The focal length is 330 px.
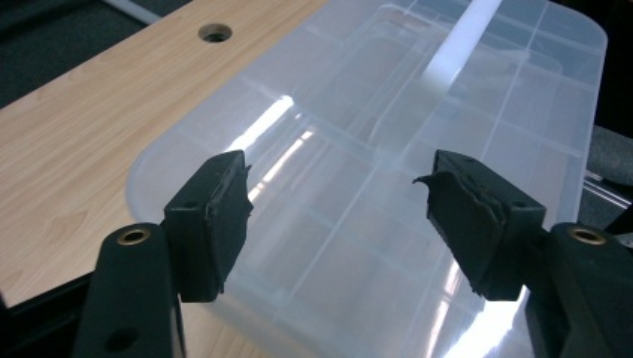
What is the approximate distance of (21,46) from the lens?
1349mm

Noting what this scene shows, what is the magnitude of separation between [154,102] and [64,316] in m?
0.386

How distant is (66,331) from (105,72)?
453mm

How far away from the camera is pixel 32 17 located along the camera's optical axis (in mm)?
1451

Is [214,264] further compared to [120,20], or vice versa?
[120,20]

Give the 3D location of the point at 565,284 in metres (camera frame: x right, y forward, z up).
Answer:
(0.047, 0.061, -0.020)

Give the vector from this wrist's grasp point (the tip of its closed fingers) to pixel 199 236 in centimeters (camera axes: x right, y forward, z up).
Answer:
(-3.2, -3.1, -1.8)

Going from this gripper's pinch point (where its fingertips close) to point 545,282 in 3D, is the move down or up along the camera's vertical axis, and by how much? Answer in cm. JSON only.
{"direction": "down", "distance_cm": 2.7}

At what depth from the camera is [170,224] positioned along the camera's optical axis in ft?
0.250

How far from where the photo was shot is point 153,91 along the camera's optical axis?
16.02 inches

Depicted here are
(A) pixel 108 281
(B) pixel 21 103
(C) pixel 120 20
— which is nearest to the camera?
(A) pixel 108 281

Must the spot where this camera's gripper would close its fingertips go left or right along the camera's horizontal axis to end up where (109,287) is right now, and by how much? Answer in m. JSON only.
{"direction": "left", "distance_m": 0.042}

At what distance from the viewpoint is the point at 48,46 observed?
1367 mm

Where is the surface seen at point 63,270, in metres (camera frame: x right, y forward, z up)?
(-0.223, 0.283, -0.081)

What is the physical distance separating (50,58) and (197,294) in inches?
68.06

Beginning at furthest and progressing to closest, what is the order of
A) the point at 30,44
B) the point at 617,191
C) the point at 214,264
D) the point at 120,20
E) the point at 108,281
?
the point at 120,20
the point at 30,44
the point at 617,191
the point at 214,264
the point at 108,281

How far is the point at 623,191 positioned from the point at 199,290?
1.573 metres

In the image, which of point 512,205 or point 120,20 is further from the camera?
point 120,20

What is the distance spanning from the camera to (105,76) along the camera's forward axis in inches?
16.29

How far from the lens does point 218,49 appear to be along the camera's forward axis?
0.462m

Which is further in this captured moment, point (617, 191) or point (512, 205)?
point (617, 191)

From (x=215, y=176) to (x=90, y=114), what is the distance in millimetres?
380

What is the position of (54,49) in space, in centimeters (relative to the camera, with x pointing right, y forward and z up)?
(-110.9, 136.0, 54.8)

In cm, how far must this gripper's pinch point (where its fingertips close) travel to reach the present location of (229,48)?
42.4

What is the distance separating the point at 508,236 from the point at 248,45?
473mm

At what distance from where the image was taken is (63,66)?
132.0cm

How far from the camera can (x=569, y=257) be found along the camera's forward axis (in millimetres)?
63
